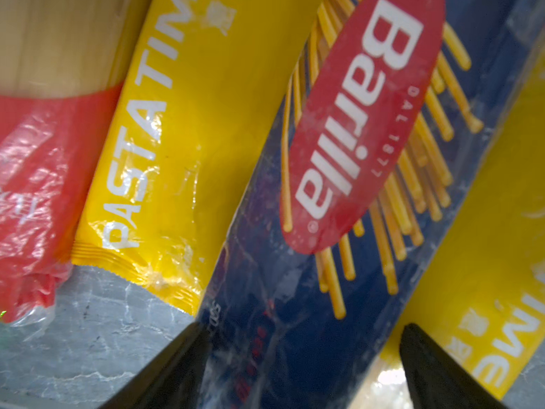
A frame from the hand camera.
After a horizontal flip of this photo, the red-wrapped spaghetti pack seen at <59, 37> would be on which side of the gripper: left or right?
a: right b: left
a
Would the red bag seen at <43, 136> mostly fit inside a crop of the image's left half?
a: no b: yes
b
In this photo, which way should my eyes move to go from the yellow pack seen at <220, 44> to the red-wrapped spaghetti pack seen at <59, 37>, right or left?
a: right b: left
b
